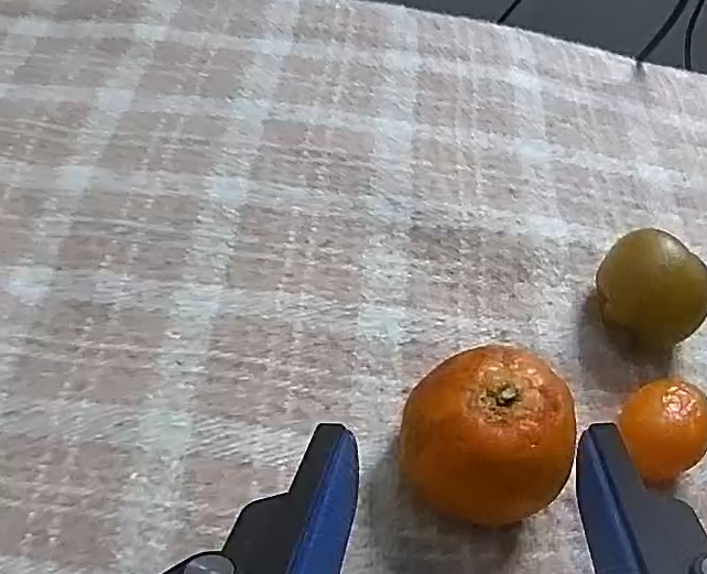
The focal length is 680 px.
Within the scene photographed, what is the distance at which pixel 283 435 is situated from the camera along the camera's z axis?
0.152 meters

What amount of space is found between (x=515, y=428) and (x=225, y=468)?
0.209 ft

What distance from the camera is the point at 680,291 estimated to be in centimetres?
16.4

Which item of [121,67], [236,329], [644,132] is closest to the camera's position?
[236,329]

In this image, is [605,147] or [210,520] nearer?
[210,520]

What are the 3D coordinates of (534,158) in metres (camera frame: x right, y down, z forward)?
(0.061, -0.044, 0.221)

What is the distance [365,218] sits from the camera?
0.639 ft

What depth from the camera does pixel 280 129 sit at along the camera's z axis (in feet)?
0.698

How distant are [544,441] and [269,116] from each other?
138 millimetres

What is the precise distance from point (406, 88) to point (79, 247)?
12.6 cm

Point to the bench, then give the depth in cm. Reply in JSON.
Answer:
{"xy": [64, 220], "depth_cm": 18.0}

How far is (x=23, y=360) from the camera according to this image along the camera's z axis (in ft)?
0.501

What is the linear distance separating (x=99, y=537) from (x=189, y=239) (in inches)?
3.29

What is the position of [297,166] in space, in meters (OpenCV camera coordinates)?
(-0.017, -0.036, 0.204)

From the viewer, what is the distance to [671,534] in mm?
80

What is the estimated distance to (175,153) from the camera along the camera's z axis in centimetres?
20.1

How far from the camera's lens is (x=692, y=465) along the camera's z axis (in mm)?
145

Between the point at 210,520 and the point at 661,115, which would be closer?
the point at 210,520
